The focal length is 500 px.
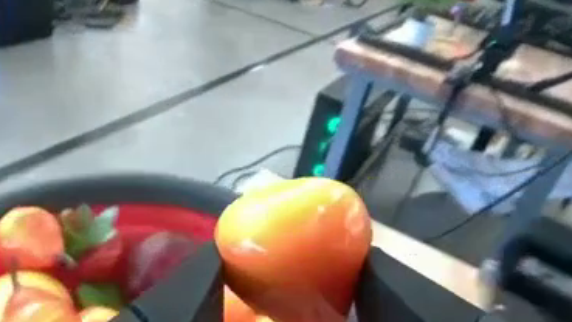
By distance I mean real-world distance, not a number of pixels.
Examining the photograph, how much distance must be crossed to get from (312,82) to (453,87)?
2.249m

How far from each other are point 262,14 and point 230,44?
1149mm

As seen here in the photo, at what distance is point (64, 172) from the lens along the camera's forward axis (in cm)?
201.8

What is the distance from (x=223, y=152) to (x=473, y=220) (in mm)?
1187

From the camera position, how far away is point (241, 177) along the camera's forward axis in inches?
91.50

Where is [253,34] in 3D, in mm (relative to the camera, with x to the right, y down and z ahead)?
(-287, -1069, 4327)

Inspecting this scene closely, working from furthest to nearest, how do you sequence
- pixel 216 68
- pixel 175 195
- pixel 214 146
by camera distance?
pixel 216 68 → pixel 214 146 → pixel 175 195

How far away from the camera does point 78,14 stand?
3687 mm

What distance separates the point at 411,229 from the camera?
6.800 ft

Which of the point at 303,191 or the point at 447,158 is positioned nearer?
the point at 303,191

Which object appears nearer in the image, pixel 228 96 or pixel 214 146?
pixel 214 146

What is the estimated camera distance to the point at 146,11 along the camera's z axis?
4.212 meters

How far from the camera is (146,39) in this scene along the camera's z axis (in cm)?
362.2

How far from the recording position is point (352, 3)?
6.026 metres

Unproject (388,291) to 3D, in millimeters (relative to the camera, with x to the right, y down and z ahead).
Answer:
(17, 22, 85)

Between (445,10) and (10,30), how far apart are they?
253.8cm

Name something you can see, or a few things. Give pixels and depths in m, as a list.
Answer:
- small orange-yellow pear-shaped toy fruit [293, 251]: 0.090 m

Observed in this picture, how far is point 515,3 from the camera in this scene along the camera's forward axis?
1429 mm
